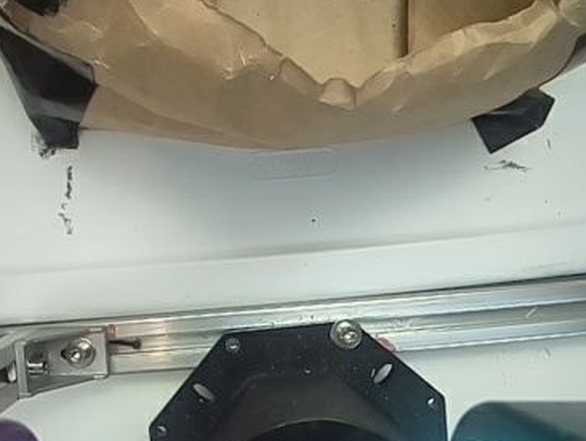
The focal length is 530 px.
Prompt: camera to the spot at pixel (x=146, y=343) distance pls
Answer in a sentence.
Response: The depth of the spot at pixel (x=146, y=343) is 28.5 centimetres.

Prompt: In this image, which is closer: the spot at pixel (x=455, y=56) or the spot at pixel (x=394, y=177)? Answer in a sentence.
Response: Of the spot at pixel (x=455, y=56) and the spot at pixel (x=394, y=177), nearest the camera position is the spot at pixel (x=455, y=56).

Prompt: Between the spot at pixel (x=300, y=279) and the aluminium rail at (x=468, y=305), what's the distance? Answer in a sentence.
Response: A string stretched from the spot at pixel (x=300, y=279) to the aluminium rail at (x=468, y=305) would measure 9.3 centimetres.

